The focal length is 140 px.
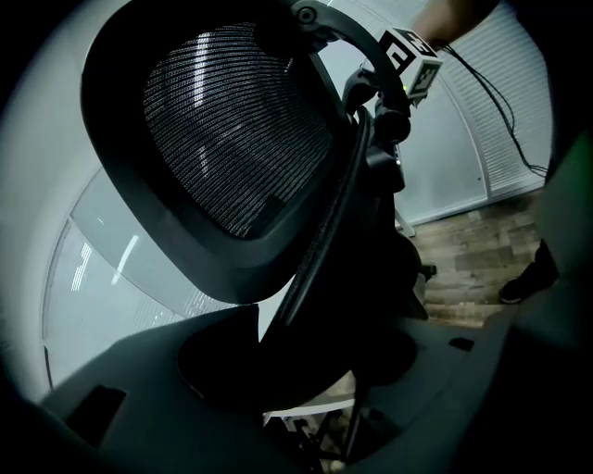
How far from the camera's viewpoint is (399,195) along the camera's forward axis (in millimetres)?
801

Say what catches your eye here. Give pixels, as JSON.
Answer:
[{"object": "mesh backrest", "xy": [231, 130]}]

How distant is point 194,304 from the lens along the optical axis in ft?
2.331

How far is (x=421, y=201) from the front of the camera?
2.533ft

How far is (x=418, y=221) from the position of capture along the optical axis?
90.6cm

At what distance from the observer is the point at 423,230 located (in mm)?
891

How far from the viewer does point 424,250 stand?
82.6cm

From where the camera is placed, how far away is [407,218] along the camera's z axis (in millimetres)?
918

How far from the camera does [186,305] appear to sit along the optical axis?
2.251 feet
